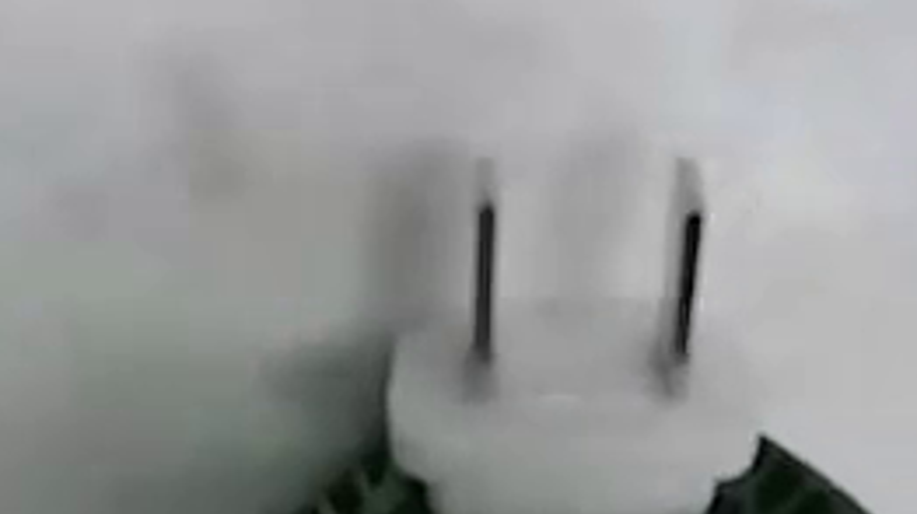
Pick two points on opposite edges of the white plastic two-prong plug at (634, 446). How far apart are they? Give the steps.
Real size ≈ 2.4 cm
Endpoints: (430, 495), (754, 418)
Size in pixels = √((754 − 430)² + (495 − 418)²) = 333 px
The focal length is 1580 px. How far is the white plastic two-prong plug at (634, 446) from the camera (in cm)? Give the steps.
Depth = focal length × real size ÷ size in pixels = 1580 × 2.4 ÷ 333 = 11.4 cm
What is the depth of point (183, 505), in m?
0.13
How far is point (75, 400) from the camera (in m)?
0.12
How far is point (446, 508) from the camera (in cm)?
11.4
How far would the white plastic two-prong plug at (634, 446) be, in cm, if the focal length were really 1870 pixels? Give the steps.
Depth = focal length × real size ÷ size in pixels = 1870 × 2.4 ÷ 333 = 13.5 cm
